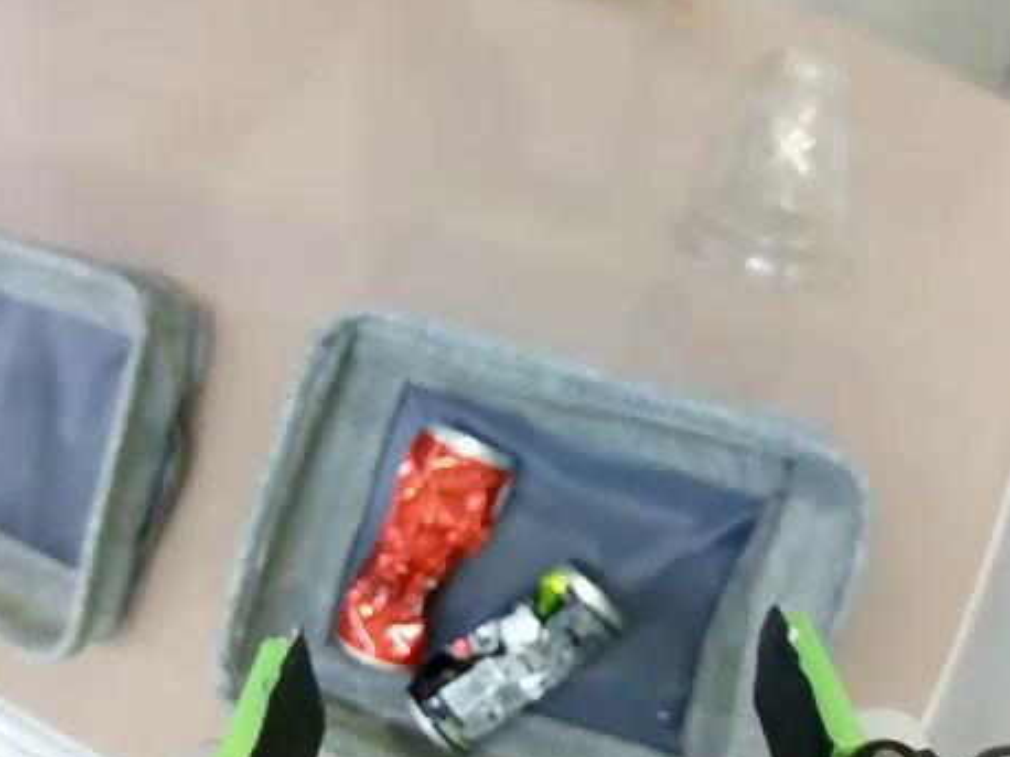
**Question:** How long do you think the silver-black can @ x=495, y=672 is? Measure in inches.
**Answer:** I make the silver-black can @ x=495, y=672 about 4.6 inches.

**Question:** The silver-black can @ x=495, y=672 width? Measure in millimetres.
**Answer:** My estimate is 47 millimetres.

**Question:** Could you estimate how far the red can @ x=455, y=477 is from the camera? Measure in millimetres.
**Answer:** The red can @ x=455, y=477 sits about 403 millimetres away.

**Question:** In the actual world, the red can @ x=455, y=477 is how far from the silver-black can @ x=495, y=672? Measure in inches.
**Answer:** Around 4.0 inches, point to point.

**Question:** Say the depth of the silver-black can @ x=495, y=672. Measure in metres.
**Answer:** 0.401 metres from the camera.

